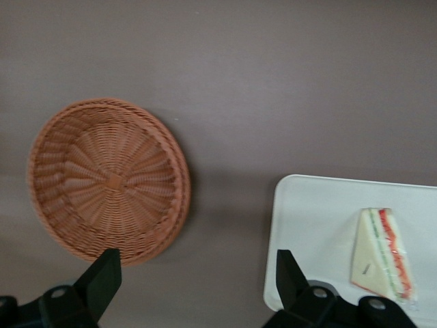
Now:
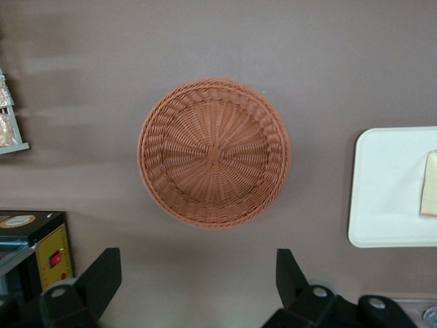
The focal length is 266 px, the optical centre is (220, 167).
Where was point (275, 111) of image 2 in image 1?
[173, 141]
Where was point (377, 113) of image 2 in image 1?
[302, 157]
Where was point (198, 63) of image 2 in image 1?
[109, 81]
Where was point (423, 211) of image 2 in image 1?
[353, 279]
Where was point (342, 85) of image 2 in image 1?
[263, 121]
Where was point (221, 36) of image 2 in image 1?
[135, 55]
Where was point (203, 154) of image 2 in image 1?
[104, 179]
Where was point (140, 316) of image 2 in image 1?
out of view
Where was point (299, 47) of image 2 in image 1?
[217, 75]
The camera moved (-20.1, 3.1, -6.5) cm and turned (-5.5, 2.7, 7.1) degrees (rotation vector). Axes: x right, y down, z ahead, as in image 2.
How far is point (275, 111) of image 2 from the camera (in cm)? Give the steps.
Same point in image 1: (173, 141)
Lens distortion: small
With the camera's turn undone = (173, 141) rotated by (5.5, -2.7, -7.1) degrees = (155, 122)
Parallax in x = 155 - 275 = -120 px
Pixels from centre = 155 - 220 = -65 px
Depth = (focal length * move right - pixels from centre * move ahead) / parallax = (266 * (-20.1) - (-65) * (-6.5)) / (-120) = (-5346.6 - 422.5) / (-120) = -5769.1 / (-120) = 48.1 cm
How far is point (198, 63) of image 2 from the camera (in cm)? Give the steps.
Same point in image 1: (109, 81)
Lens distortion: small
With the camera's turn undone = (109, 81) rotated by (5.5, -2.7, -7.1) degrees = (78, 66)
Parallax in x = 78 - 198 = -120 px
Pixels from centre = 78 - 220 = -142 px
Depth = (focal length * move right - pixels from centre * move ahead) / parallax = (266 * (-20.1) - (-142) * (-6.5)) / (-120) = (-5346.6 - 923) / (-120) = -6269.6 / (-120) = 52.2 cm
